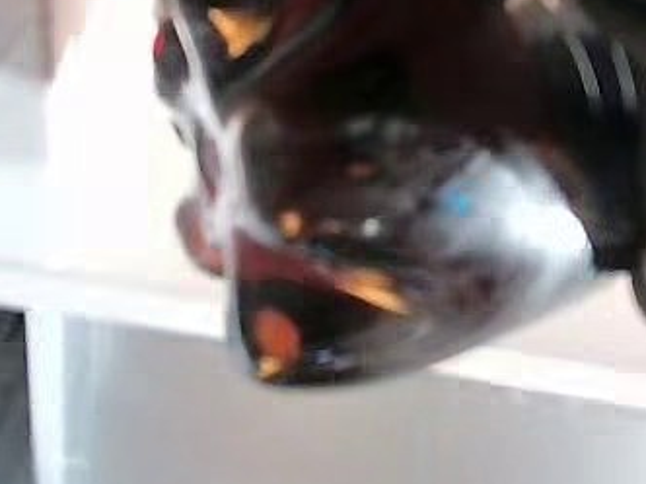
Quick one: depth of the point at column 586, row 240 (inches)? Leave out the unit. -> 3.1
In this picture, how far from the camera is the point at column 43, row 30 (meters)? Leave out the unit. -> 0.167
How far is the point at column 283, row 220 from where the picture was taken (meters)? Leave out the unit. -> 0.077
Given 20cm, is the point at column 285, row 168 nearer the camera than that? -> Yes
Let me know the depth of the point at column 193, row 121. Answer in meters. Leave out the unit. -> 0.090
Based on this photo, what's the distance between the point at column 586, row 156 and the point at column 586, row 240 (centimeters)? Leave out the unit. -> 1.1
